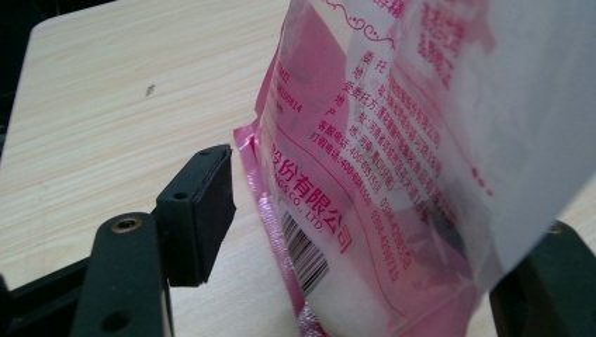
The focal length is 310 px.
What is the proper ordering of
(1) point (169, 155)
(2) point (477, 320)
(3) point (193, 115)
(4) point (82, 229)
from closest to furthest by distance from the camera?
(2) point (477, 320) → (4) point (82, 229) → (1) point (169, 155) → (3) point (193, 115)

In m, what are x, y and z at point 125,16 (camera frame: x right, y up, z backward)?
(-0.199, 0.177, -0.350)

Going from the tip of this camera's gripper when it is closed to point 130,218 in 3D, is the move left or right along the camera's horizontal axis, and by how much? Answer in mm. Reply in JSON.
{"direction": "left", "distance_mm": 50}

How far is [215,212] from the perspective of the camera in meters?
0.09

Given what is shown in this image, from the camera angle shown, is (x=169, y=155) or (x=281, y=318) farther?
(x=169, y=155)

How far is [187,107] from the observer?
0.773 ft

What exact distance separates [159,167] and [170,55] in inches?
5.48

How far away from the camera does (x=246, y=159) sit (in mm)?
196

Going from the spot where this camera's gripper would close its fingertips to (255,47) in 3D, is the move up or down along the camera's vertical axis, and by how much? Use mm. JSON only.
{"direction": "up", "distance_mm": 120}

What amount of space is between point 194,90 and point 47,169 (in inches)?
4.59

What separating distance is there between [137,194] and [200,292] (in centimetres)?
7.9

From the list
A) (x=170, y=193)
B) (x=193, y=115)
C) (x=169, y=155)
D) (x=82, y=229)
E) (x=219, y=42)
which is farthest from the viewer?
(x=219, y=42)

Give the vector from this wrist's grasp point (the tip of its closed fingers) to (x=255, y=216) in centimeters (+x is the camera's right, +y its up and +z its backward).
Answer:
(-3.4, -2.0, -5.8)

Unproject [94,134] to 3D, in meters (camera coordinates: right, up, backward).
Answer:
(-0.152, 0.026, -0.227)

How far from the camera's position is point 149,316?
51mm

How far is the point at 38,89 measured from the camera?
0.27m

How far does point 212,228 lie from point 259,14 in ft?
0.97

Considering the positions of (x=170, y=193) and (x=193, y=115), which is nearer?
(x=170, y=193)

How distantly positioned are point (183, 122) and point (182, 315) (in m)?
0.14

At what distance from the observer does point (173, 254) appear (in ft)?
0.25

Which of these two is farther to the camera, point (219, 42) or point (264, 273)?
point (219, 42)

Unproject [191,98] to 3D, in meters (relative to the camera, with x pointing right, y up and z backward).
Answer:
(-0.084, 0.056, -0.242)

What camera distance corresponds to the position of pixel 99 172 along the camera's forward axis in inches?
8.01

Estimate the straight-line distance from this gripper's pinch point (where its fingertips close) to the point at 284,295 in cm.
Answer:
6.3

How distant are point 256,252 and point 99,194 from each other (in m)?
0.11

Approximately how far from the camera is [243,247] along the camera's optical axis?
0.16m

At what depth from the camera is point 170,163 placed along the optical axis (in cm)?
20.2
